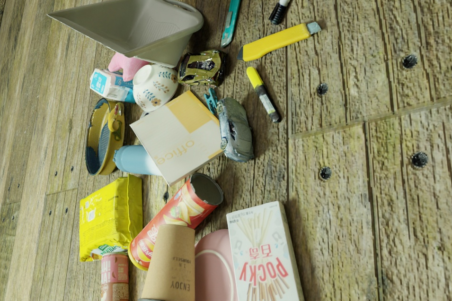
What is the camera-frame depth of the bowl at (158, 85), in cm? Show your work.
Opposite edges: (148, 64), (148, 112)
Physical size parallel to the image plane ~ 10.5 cm
Apparent size = 112 - 64 = 48 px
Focal length ~ 430 px
Depth = focal length * physical size / apparent size = 430 * 10.5 / 48 = 94.1 cm
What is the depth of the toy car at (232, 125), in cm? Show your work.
Opposite edges: (231, 97), (239, 162)
Physical size parallel to the image plane ~ 10.9 cm
Apparent size = sqrt((239 - 231)**2 + (162 - 97)**2) = 65 px
Depth = focal length * physical size / apparent size = 430 * 10.9 / 65 = 72.1 cm
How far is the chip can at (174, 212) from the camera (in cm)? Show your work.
Opposite edges: (132, 263), (214, 181)
Physical size parallel to the image plane ~ 21.1 cm
Apparent size = sqrt((214 - 132)**2 + (263 - 181)**2) = 116 px
Depth = focal length * physical size / apparent size = 430 * 21.1 / 116 = 78.2 cm
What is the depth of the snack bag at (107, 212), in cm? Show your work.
Opposite edges: (119, 177), (119, 252)
Physical size parallel to the image plane ~ 17.1 cm
Apparent size = 252 - 177 = 75 px
Depth = focal length * physical size / apparent size = 430 * 17.1 / 75 = 98.0 cm
